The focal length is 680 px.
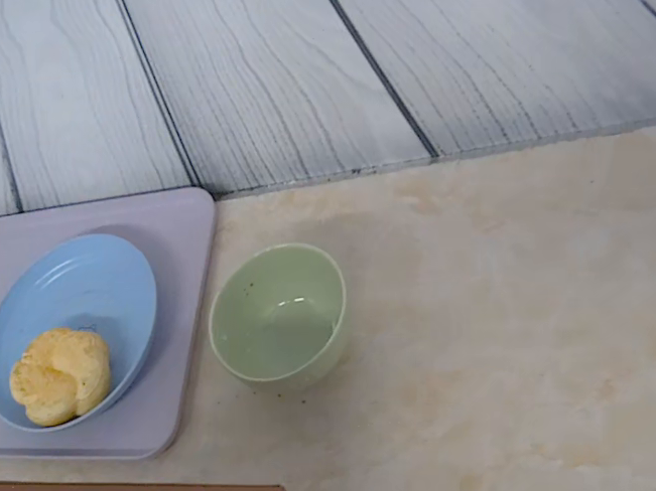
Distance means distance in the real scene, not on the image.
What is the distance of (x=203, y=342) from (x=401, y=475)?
0.216 metres

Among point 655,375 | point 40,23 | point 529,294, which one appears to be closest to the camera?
point 655,375

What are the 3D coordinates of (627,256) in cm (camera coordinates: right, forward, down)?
(21.9, 53.4, 1.4)

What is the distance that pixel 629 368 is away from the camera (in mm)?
488

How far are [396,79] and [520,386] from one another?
24.8cm

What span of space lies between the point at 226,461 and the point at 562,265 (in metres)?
0.300

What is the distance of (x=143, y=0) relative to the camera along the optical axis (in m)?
0.571

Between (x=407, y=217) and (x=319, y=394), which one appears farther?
(x=407, y=217)

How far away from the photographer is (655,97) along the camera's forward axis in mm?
560

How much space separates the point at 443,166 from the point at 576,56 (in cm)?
12.9

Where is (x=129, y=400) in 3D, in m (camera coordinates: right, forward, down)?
(-0.179, 0.582, 0.131)

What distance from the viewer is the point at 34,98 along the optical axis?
2.110 ft

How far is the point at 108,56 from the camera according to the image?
608mm

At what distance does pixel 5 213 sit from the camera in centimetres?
75.5

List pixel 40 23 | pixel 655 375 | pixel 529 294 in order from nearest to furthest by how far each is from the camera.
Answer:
pixel 655 375
pixel 529 294
pixel 40 23

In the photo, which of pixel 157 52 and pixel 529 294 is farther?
pixel 157 52

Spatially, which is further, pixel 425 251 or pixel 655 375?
pixel 425 251

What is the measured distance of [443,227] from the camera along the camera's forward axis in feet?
1.954

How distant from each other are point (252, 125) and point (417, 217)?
0.166 metres

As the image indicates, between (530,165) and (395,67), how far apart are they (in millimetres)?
135

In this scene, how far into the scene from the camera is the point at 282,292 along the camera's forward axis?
57.9 centimetres

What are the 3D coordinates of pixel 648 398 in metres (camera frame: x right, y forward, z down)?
(0.217, 0.473, 0.101)

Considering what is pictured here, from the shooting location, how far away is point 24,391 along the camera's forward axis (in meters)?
0.571
